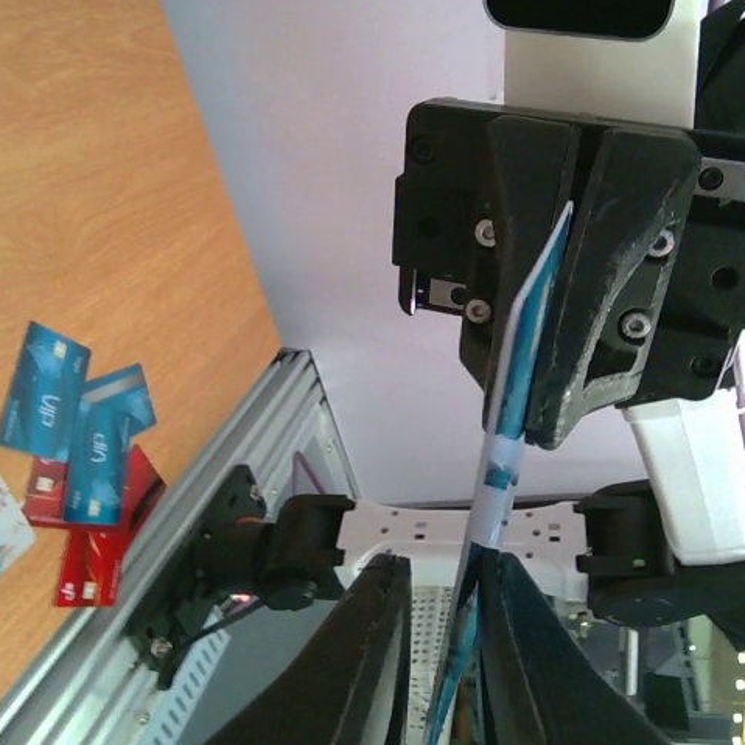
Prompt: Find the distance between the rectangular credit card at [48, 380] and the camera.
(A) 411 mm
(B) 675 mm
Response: (A) 411 mm

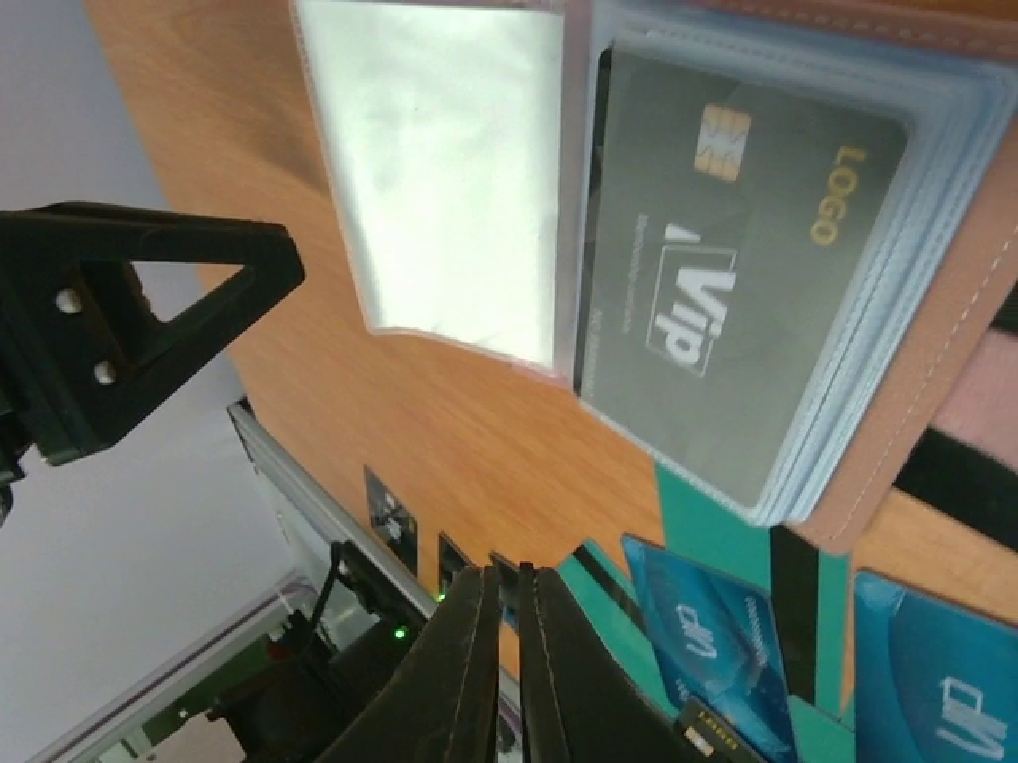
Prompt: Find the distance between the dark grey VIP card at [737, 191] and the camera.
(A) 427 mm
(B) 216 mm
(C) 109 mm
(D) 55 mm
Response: (C) 109 mm

